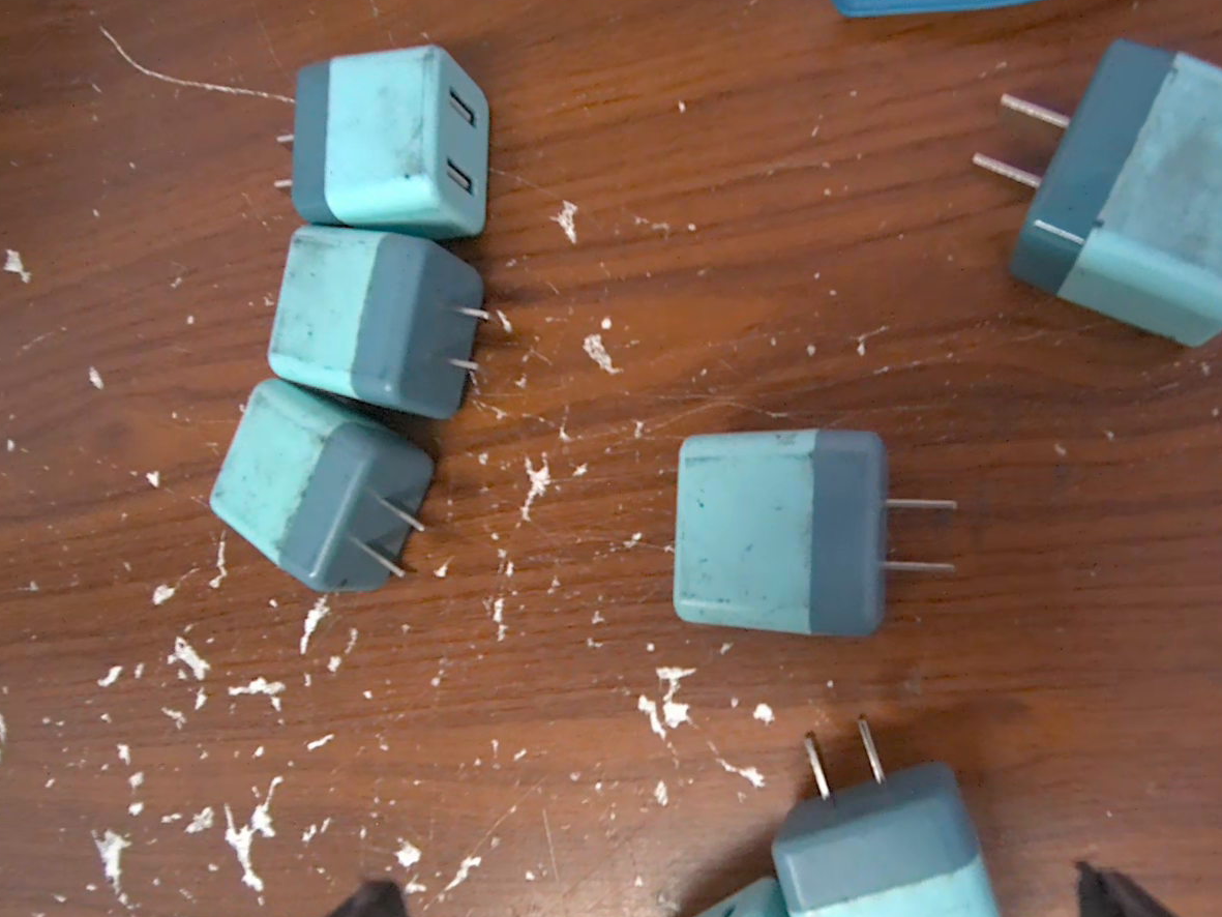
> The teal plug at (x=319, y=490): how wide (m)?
Approximately 0.053 metres.
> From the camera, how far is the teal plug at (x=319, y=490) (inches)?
Somewhere near 7.3 inches.
